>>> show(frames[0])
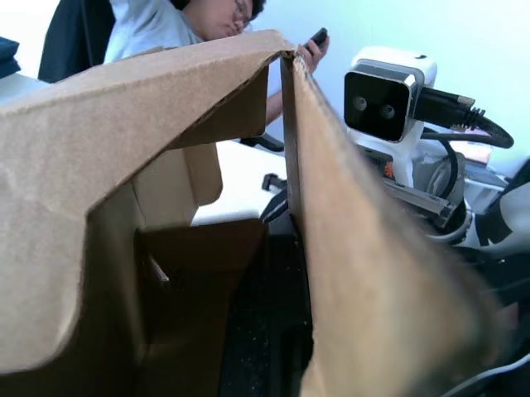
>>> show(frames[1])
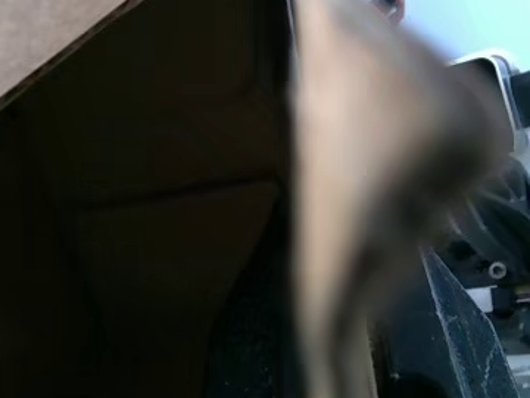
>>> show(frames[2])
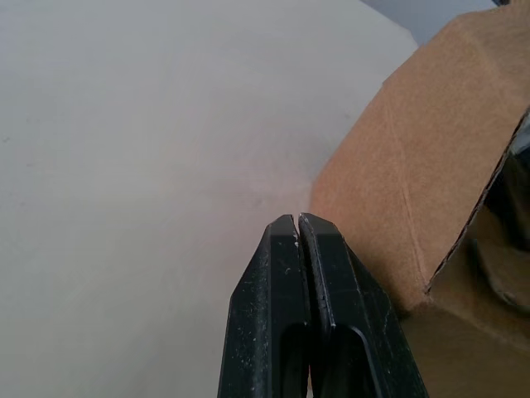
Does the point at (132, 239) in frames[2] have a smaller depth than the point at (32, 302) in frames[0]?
no
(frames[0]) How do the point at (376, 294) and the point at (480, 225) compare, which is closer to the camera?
the point at (376, 294)
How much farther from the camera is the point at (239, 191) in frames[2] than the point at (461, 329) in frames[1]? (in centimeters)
7.5 centimetres
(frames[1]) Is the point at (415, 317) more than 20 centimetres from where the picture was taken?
no
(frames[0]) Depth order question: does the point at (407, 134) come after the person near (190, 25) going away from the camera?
no
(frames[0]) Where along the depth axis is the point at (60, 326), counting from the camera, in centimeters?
about 8.6 centimetres
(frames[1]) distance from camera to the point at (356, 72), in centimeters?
about 7.2 centimetres
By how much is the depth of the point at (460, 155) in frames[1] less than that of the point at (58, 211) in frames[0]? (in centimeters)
2.4 centimetres
